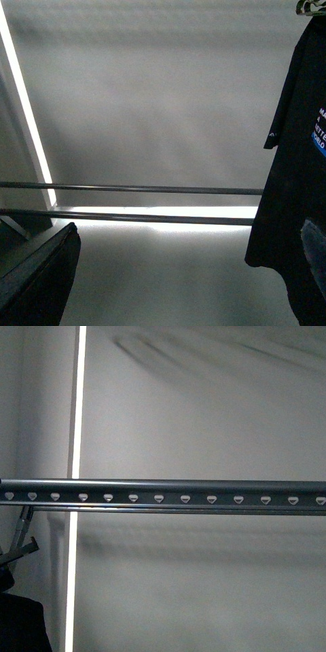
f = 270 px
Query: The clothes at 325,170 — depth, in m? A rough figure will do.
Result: 0.59 m
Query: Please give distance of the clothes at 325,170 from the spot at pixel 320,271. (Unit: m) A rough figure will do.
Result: 0.59 m
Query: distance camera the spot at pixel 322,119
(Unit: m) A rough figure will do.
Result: 0.58 m
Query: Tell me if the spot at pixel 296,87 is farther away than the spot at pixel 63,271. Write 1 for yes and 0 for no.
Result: 1
